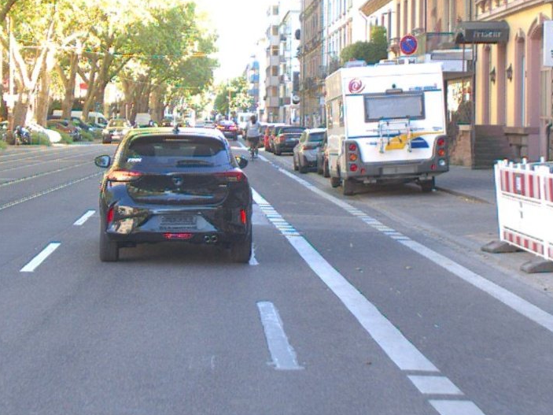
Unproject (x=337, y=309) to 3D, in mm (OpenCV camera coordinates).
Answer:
(506, 807, 10673)

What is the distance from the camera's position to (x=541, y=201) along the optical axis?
1464 cm

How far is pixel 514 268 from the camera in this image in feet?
48.1

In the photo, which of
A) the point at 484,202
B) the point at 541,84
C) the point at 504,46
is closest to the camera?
the point at 484,202

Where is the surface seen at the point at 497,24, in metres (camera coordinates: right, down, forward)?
(7.10, -5.61, 40.94)

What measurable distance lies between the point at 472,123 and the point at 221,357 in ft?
110

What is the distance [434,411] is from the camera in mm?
7034

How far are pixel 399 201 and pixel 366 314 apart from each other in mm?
16330

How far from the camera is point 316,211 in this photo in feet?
76.2

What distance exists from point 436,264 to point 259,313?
15.9 ft

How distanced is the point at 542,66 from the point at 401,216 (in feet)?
55.2

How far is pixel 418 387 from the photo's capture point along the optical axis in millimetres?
7635

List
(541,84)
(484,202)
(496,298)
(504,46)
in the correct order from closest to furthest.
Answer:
(496,298)
(484,202)
(541,84)
(504,46)

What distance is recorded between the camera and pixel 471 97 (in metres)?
41.3

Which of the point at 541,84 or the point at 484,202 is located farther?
the point at 541,84

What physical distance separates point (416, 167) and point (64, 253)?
47.6 feet

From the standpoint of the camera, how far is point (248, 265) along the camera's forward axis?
1389 centimetres

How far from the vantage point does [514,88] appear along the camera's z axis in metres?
40.2

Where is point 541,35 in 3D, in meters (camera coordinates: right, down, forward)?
(7.86, -4.86, 37.99)

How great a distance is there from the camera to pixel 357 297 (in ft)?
38.1

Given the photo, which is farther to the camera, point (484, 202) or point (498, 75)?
point (498, 75)

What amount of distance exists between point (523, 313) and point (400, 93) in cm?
1745

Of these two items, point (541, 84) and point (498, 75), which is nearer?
point (541, 84)
